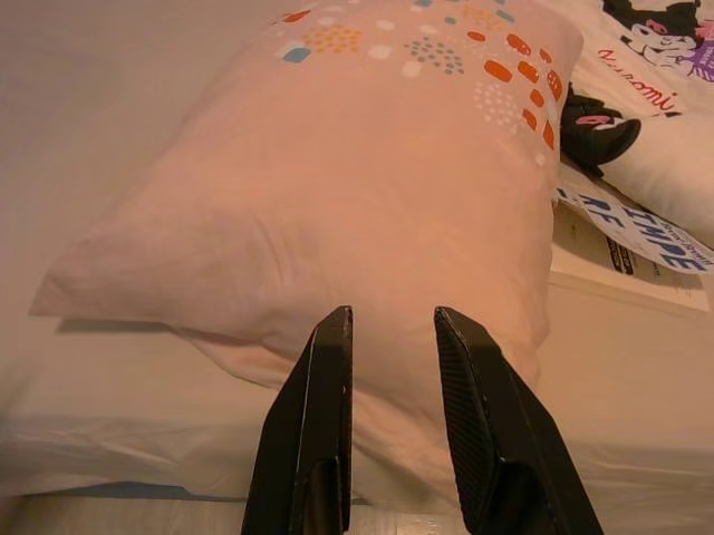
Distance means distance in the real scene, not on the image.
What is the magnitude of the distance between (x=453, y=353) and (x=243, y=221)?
0.253 metres

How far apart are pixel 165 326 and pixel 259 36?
11.98 inches

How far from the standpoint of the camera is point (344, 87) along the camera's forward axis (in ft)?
1.276

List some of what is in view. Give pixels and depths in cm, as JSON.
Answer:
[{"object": "printed booklet", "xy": [636, 239], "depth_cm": 49.8}]

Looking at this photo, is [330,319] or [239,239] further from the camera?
[239,239]

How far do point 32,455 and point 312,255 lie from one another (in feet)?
1.124

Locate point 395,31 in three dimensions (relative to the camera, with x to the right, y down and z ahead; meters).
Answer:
(0.039, -0.225, 0.445)

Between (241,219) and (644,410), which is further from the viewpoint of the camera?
(644,410)

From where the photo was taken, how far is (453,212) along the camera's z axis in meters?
0.339

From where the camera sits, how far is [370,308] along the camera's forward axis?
0.308 m

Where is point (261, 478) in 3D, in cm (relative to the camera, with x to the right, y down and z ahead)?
(-1.4, 3.2, 6.6)

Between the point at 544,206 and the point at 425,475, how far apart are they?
0.242 metres

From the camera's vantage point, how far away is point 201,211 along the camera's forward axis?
1.074 ft

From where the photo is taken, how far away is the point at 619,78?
25.34 inches

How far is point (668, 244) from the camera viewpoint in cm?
51.2

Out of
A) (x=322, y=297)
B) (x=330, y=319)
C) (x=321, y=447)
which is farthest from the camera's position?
(x=322, y=297)

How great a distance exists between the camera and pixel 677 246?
512 millimetres

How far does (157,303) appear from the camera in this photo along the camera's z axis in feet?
1.158
